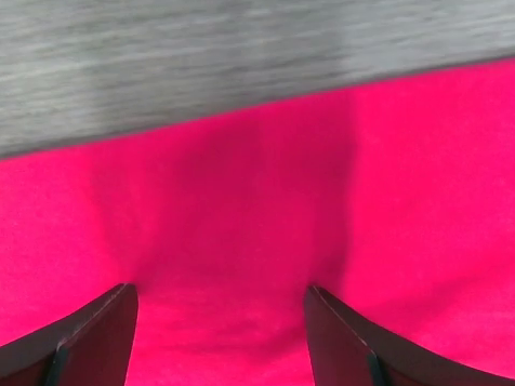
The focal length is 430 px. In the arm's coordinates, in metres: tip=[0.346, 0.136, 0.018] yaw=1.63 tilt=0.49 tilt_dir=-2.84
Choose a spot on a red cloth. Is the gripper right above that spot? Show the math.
Red cloth: at (408, 195)
Where the gripper would land: (219, 291)
Offset right in the picture ≈ 0.060 m
Offset up in the picture ≈ 0.037 m
Picture right, in the arm's axes = (cos(yaw), sin(yaw)) = (cos(1.63), sin(1.63)) = (-0.059, 0.998)
Picture up, in the arm's axes = (-sin(yaw), cos(yaw)) = (-0.998, -0.059)
Move = offset right × picture right + offset up × picture up = 0.060 × (-0.059, 0.998) + 0.037 × (-0.998, -0.059) = (-0.040, 0.058) m
New position = tip + move = (0.346, 0.136) + (-0.040, 0.058) = (0.306, 0.194) m
Distance to move = √((-0.040)² + 0.058²) = 0.070 m
Lined up (within 0.02 m)? 0.070 ≥ 0.02, so no
